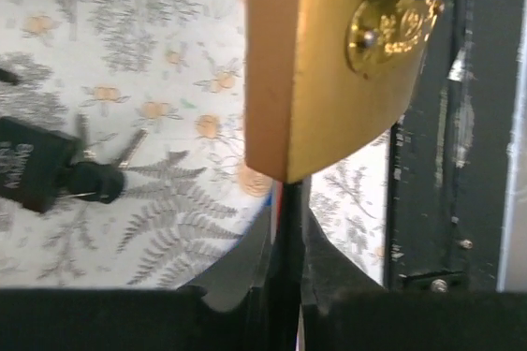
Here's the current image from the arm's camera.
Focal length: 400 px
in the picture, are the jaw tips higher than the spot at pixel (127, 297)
Yes
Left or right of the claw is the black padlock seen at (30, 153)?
Left
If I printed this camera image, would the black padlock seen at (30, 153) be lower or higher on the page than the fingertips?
Higher
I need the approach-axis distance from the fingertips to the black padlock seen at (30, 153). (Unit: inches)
Roughly 3.7 in
